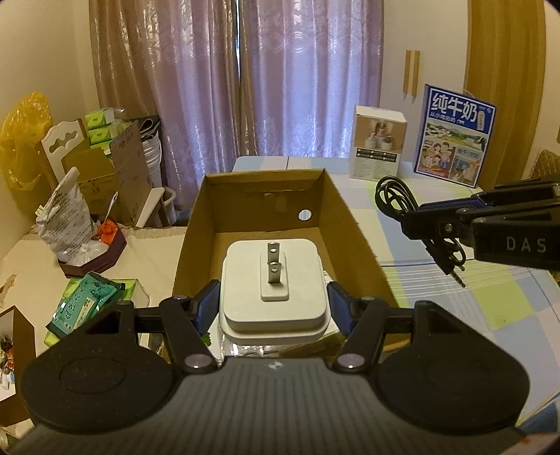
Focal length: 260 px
Give me the depth of pixel (x=283, y=214).
About 48.6 centimeters.
Find the real distance, not the image one, between pixel (x=340, y=85) and pixel (x=114, y=236).
About 141.2 centimeters.
What's the camera's distance to pixel (x=308, y=31)?
About 118.3 centimeters.
Depth reading at pixel (x=340, y=85)?
About 136.3 centimeters.
Report the depth value at pixel (x=189, y=96).
About 138.0 centimeters.
What depth would a depth sensor at the camera report for pixel (x=348, y=191)?
About 63.6 centimeters.
What's the camera depth reading for pixel (x=114, y=236)?
About 82.8 centimeters.
